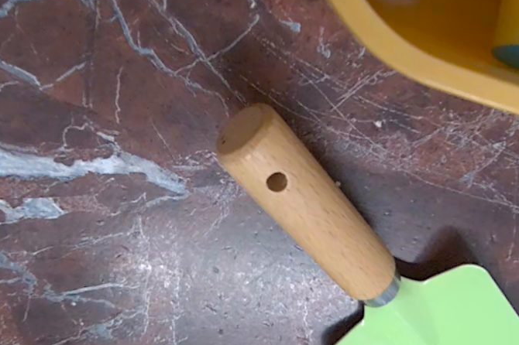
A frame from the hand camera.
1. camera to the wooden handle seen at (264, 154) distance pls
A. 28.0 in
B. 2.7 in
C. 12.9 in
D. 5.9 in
D. 5.9 in
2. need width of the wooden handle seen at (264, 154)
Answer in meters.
0.021 m
